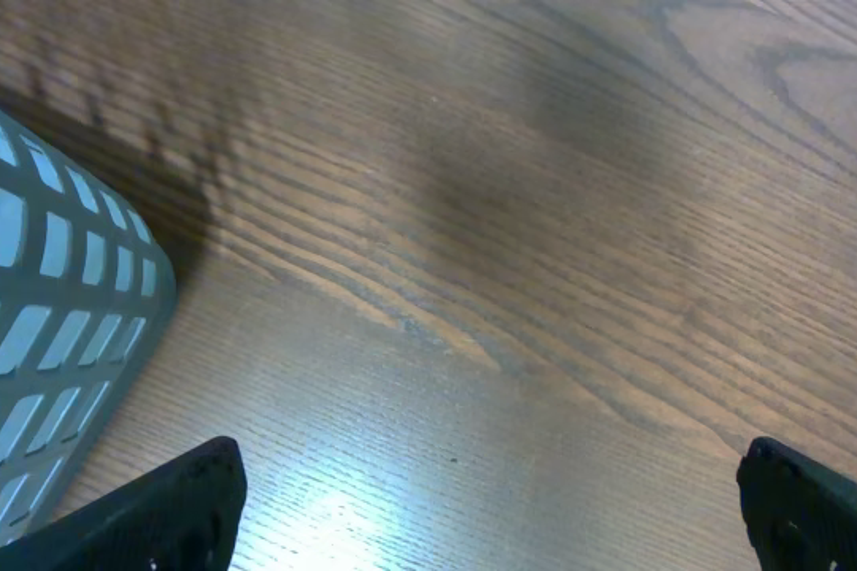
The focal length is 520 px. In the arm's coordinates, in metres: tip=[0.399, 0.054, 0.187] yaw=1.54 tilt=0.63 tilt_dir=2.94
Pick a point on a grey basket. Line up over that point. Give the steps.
Grey basket: pixel (76, 298)
Spot straight below the gripper: (442, 403)
Offset right in the picture ≈ -0.137 m
Offset up in the picture ≈ 0.042 m
Picture right, in the arm's axes = (cos(yaw), sin(yaw)) = (cos(1.54), sin(1.54)) = (0.031, 1.000)
Picture up, in the arm's axes = (-sin(yaw), cos(yaw)) = (-1.000, 0.031)
Move = offset right × picture right + offset up × picture up = -0.137 × (0.031, 1.000) + 0.042 × (-1.000, 0.031) = (-0.046, -0.136) m
Target = tip + move = (0.399, 0.054) + (-0.046, -0.136) = (0.353, -0.082) m
Distance to move = √((-0.046)² + (-0.136)²) = 0.144 m
Lined up to begin with (within 0.02 m)? 0.144 ≥ 0.02, so no
